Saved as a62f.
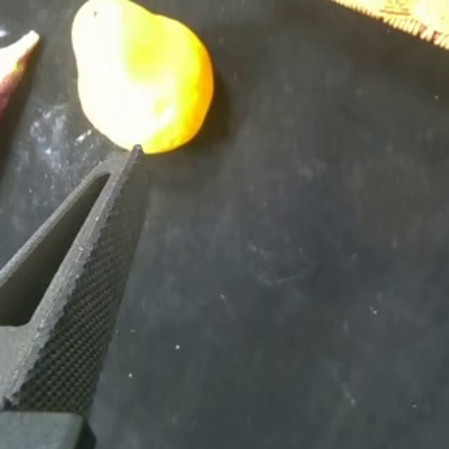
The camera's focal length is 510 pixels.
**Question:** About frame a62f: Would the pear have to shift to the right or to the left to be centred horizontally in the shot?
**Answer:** right

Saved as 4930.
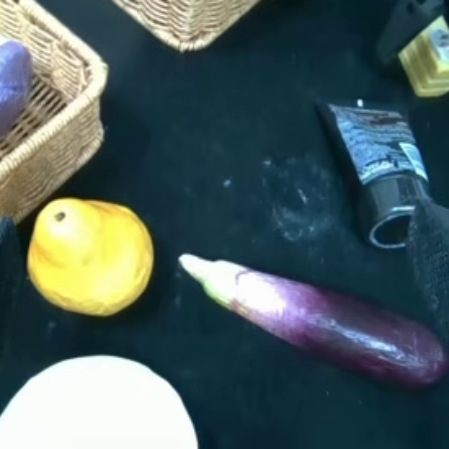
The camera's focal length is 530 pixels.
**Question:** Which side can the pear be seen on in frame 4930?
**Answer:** left

